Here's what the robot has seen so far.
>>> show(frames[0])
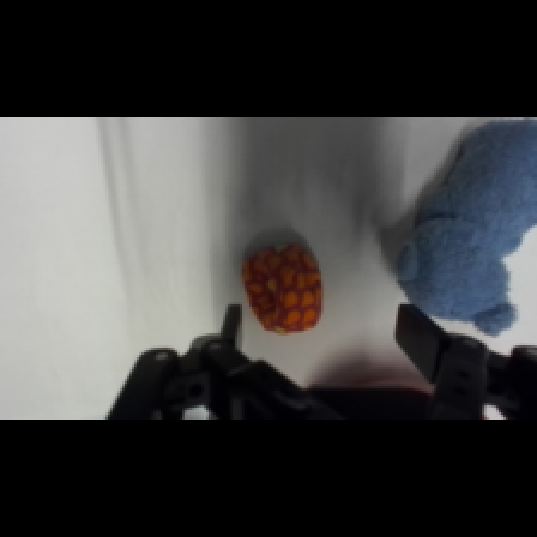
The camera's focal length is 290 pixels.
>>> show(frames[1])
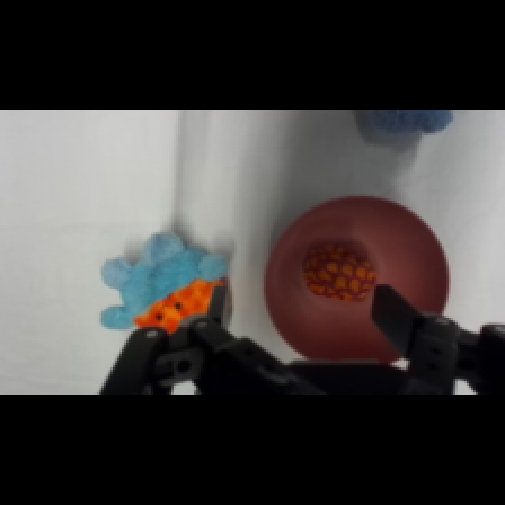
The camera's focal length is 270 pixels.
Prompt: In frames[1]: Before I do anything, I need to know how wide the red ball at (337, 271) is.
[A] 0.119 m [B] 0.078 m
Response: B

